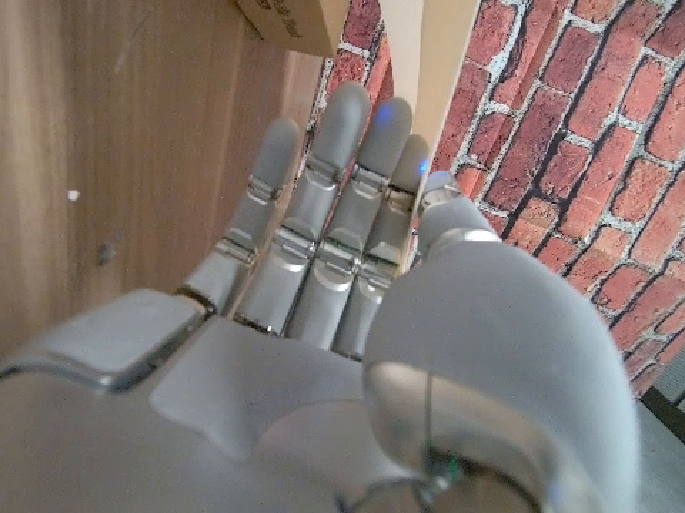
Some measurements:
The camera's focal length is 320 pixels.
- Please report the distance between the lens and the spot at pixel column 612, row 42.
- around 53.6 cm
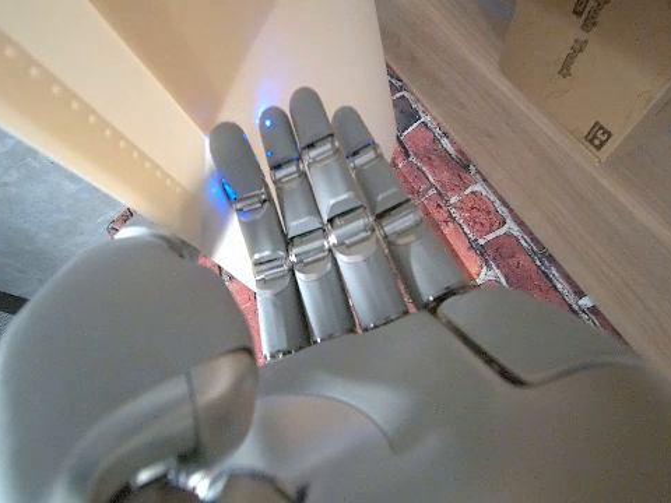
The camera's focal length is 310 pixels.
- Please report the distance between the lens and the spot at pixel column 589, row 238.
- around 46.8 cm
